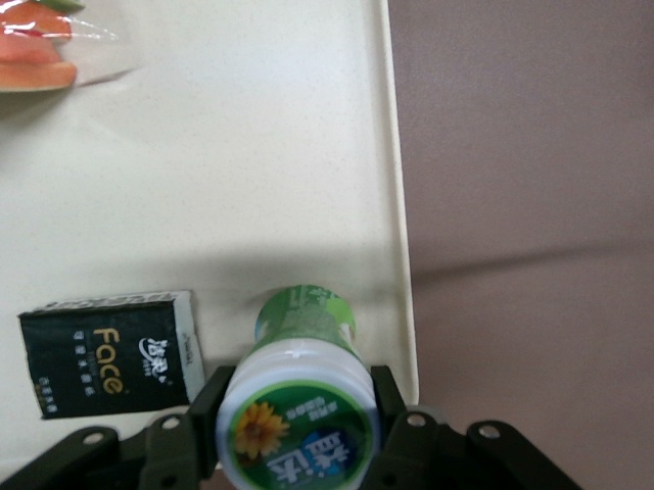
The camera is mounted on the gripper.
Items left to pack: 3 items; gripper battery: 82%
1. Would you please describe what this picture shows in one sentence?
A black gripper holds a green and white container above a pale tray that also holds a small dark packet and a clear bag of something orange, with a brownish surface to the right.
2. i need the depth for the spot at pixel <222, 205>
19.6 centimeters
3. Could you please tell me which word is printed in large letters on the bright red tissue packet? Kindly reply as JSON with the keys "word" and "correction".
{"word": "Face", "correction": "The packet is black, not bright red."}
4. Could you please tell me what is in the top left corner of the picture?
A clear bag with orange contents
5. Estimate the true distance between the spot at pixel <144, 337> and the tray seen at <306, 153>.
11.4 centimeters
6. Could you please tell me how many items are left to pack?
There are 3 items left to pack.
